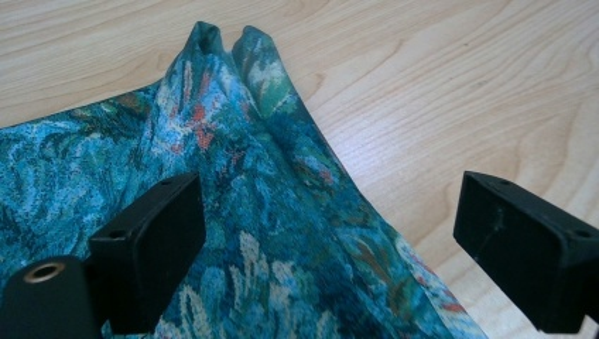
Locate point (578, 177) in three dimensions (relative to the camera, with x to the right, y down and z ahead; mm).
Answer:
(146, 4, 160)

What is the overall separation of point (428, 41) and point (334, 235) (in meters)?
0.157

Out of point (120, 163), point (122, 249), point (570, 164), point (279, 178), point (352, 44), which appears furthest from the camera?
point (352, 44)

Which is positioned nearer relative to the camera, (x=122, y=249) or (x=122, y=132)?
(x=122, y=249)

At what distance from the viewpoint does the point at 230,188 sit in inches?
4.79

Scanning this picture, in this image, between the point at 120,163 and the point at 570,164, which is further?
the point at 570,164

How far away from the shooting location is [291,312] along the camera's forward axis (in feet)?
0.364

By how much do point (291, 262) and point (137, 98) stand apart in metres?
0.106

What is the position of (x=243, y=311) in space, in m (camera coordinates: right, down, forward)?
(-0.021, 0.053, 0.115)

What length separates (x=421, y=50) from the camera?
7.88 inches

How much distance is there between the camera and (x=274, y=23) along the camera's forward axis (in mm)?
209

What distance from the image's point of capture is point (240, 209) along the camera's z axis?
121 millimetres

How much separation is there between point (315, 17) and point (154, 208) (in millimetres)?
187

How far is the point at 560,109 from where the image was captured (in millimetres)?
180

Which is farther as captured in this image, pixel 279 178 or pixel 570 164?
pixel 570 164

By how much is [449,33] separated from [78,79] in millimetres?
240

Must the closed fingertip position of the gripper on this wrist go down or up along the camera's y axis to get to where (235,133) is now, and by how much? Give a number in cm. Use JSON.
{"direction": "up", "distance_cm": 2.2}

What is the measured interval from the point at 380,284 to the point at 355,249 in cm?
1.7

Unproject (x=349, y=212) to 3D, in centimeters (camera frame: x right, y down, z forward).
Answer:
(2.1, 1.8, 13.0)

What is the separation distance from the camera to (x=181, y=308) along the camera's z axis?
0.119 m

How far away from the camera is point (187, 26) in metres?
0.205

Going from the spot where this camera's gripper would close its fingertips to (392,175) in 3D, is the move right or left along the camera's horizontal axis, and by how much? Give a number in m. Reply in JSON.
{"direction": "right", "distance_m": 0.038}

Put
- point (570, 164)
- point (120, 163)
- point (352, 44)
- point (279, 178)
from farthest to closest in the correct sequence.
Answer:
point (352, 44) > point (570, 164) > point (120, 163) > point (279, 178)

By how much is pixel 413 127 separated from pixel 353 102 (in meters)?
0.036

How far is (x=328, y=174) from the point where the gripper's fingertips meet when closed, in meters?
0.020

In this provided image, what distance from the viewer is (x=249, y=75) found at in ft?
0.463

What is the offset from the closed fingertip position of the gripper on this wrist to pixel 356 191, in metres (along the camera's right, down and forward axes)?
(0.015, 0.002, 0.019)
